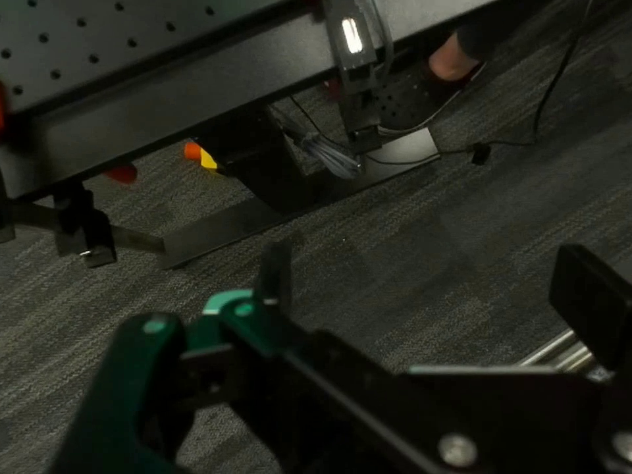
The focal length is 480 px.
Where along the depth axis is the spot at pixel (307, 388), counting from the camera (cm)? Format: JSON Answer: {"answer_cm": 8.8}
Is the separation between the spot at pixel (439, 173) and the camera under 80cm? Format: JSON Answer: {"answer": false}
What distance separates the spot at pixel (618, 282) from the camera (cm)? Format: JSON Answer: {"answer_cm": 12.7}
Which is the closer of the two, the spot at pixel (546, 247) or the spot at pixel (366, 446)? Format: JSON Answer: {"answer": "spot at pixel (366, 446)"}
Can you tell how far the spot at pixel (180, 282) is from the camera (cm)? Format: JSON Answer: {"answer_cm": 119.1}
